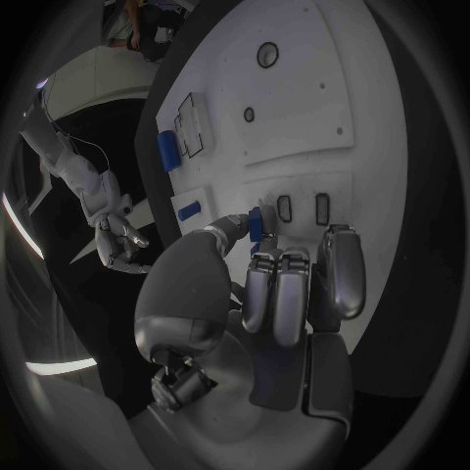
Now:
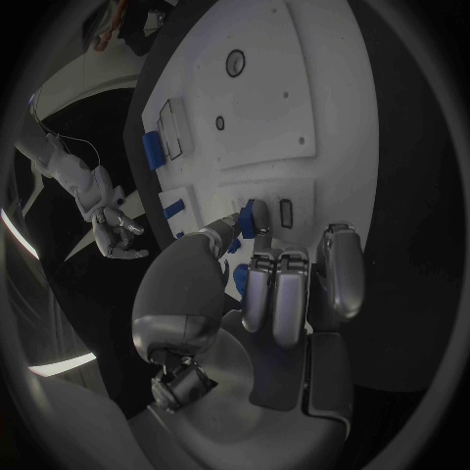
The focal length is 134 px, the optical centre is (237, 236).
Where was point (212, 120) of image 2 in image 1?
[240, 113]
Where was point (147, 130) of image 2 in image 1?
[161, 130]
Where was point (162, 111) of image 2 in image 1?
[181, 106]
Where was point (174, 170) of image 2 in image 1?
[190, 171]
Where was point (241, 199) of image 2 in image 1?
[269, 196]
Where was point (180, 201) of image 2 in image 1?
[196, 203]
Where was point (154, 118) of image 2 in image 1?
[170, 118]
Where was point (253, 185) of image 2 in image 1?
[285, 180]
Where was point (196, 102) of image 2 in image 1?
[219, 96]
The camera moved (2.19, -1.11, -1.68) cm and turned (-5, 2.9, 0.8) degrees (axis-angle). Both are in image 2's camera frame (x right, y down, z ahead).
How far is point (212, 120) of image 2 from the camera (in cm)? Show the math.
Same point in image 1: (240, 113)
Lens distortion: too large to triangulate
Depth by eye ≈ 12.1 cm
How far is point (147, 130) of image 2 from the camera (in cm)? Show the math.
Same point in image 1: (161, 130)
Lens distortion: too large to triangulate
Depth by eye ≈ 22.2 cm
